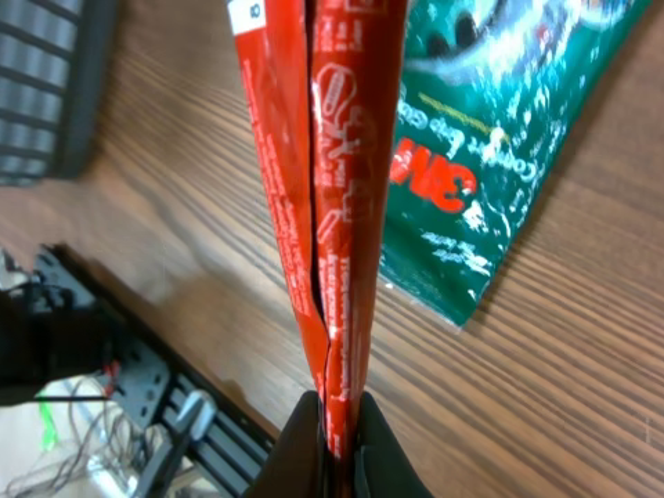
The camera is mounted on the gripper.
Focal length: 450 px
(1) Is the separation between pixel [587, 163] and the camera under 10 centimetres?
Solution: No
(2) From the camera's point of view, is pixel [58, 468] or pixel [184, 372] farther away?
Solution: pixel [58, 468]
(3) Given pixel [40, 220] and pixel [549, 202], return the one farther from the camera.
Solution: pixel [40, 220]
